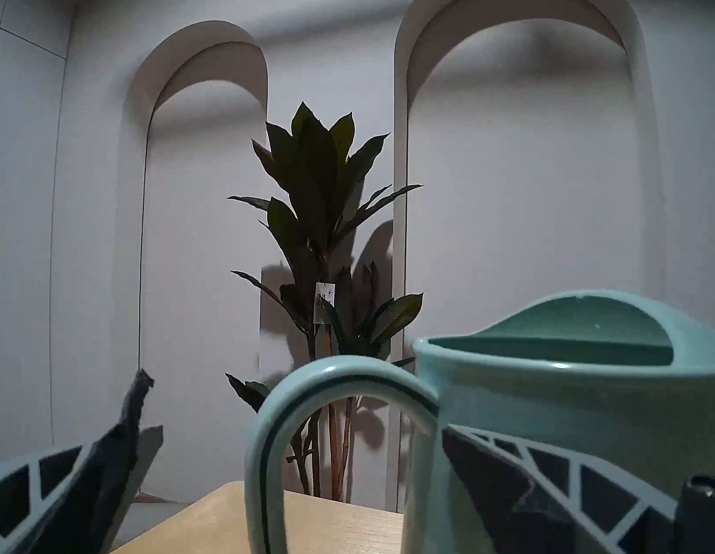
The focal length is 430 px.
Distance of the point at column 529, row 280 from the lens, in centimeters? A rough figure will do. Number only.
148
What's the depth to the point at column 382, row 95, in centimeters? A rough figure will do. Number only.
149
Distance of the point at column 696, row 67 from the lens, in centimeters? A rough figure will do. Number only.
119
